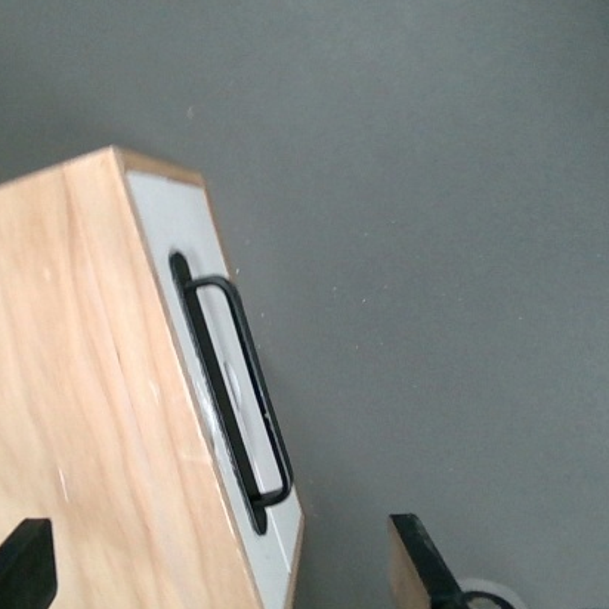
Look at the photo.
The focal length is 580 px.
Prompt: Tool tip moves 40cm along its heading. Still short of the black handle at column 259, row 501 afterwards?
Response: Nope.

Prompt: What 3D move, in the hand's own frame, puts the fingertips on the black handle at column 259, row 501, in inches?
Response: Right: 0.4in, down: 2.8in, forward: 9.0in.

